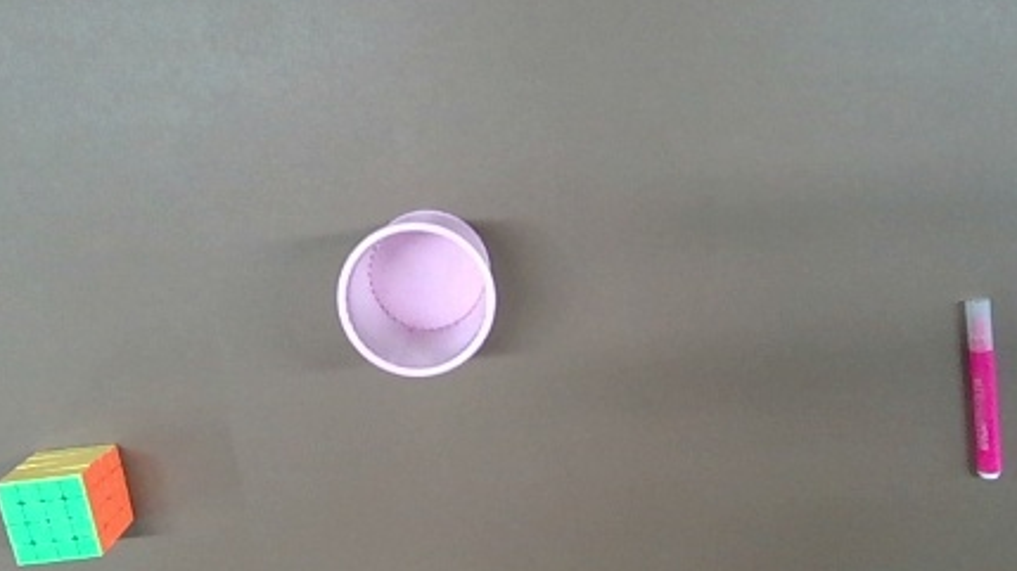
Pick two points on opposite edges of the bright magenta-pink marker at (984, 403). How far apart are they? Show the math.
Physical span ≈ 12.7 cm
Edge pixels: (978, 299), (989, 476)
Span in pixels = √((989 - 978)² + (476 - 299)²) = 177 px
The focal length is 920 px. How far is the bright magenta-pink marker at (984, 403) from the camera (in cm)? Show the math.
Distance = focal length · physical span / span in pixels = 920 · 12.7 / 177 = 66.0 cm
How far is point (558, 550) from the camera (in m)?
0.67
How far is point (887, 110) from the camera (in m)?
0.58
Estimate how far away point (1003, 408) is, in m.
0.64
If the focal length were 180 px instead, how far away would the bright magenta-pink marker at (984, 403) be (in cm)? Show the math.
Distance = focal length · physical span / span in pixels = 180 · 12.7 / 177 = 12.9 cm
